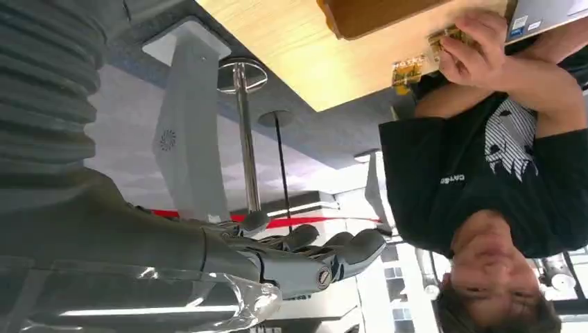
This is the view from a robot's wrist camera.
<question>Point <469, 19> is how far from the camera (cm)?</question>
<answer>Looks like 39.9 cm.</answer>
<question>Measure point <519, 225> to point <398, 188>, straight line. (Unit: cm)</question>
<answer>Looks like 25.9 cm.</answer>
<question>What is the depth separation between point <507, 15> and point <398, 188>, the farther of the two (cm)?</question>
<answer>Roughly 32.3 cm farther from the camera.</answer>
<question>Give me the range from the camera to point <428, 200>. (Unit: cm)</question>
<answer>Roughly 71.9 cm from the viewpoint.</answer>
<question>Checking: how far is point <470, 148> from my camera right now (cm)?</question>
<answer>I'd estimate 68.3 cm.</answer>
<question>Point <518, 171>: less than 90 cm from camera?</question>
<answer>Yes</answer>
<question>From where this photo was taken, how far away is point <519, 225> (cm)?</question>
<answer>Close to 62.5 cm.</answer>
